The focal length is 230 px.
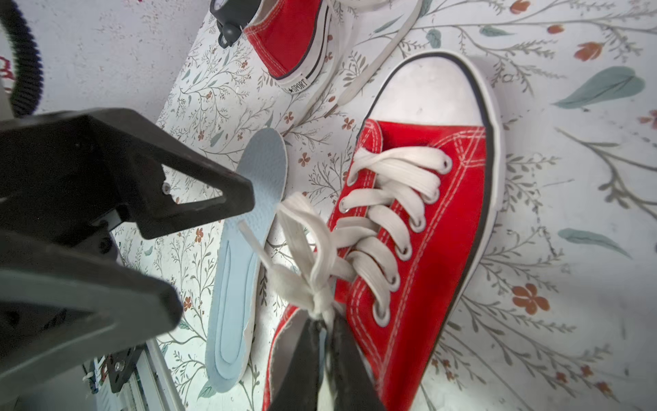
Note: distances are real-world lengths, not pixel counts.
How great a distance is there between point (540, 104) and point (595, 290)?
0.325 ft

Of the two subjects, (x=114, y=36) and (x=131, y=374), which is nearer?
(x=131, y=374)

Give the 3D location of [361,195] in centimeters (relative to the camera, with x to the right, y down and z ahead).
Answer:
(1.9, -0.3, 12.1)

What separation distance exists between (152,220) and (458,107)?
0.568 ft

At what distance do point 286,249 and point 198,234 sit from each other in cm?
15.6

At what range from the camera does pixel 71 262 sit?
0.232 feet

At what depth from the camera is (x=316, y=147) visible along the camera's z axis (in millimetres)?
229

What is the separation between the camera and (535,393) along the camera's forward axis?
0.110 metres

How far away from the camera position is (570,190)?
0.122 metres

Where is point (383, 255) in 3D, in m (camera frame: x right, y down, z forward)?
(0.025, 0.022, 0.101)

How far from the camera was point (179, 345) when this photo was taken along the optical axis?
0.866 ft

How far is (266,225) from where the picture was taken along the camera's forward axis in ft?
0.751

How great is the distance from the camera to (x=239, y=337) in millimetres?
205

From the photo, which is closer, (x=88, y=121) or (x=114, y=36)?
(x=88, y=121)

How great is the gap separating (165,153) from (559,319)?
8.15 inches

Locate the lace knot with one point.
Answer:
(320, 295)

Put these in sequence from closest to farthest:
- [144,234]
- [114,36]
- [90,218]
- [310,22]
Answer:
[90,218] → [144,234] → [310,22] → [114,36]

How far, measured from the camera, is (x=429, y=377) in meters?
0.133
